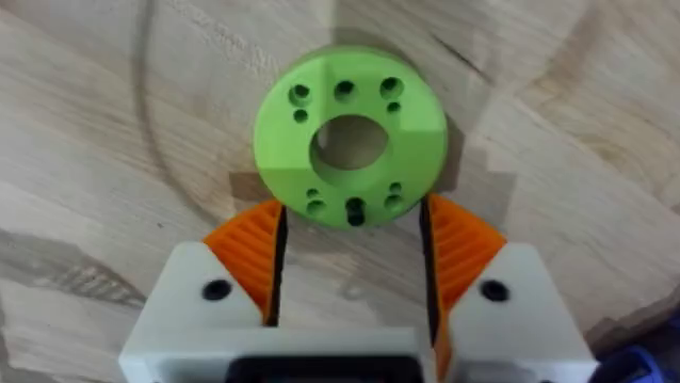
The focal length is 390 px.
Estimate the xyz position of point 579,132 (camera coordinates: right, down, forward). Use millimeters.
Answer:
(118, -29, 190)

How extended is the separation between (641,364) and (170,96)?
1.034 ft

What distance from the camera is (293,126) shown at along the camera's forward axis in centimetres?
16.9

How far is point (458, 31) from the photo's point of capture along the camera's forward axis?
16.7 cm

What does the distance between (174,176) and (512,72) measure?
0.17 m

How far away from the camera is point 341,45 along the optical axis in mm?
170

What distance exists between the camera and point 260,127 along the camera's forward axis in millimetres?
171

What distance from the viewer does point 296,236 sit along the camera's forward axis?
0.23 meters

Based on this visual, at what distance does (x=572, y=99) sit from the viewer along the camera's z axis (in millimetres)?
182

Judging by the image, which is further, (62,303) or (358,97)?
(62,303)

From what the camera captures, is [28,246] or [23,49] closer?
[23,49]

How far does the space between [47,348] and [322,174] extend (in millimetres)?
256

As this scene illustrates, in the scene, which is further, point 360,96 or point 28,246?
point 28,246

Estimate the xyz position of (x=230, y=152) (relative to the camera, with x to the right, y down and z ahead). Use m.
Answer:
(-0.056, -0.020, 0.199)

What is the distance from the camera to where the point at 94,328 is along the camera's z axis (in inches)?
10.73

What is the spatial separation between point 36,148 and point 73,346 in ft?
0.53

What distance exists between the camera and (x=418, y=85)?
16.0cm

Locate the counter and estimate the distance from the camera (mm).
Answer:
(553,117), 186 mm
